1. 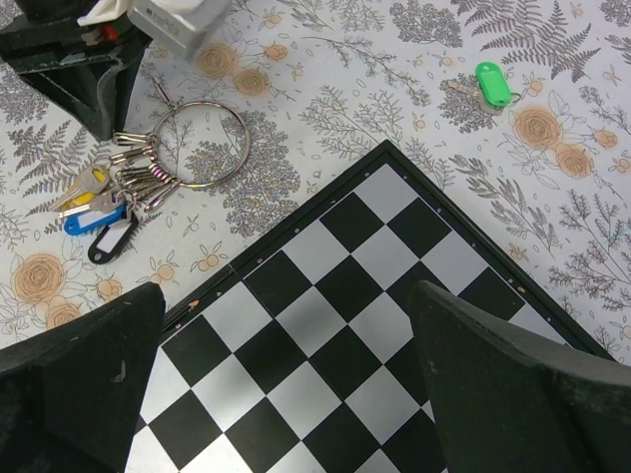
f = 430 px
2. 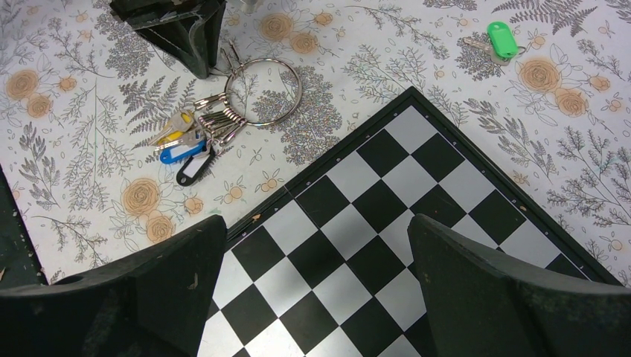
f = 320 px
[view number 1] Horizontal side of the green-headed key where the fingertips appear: left
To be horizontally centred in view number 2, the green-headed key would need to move left.
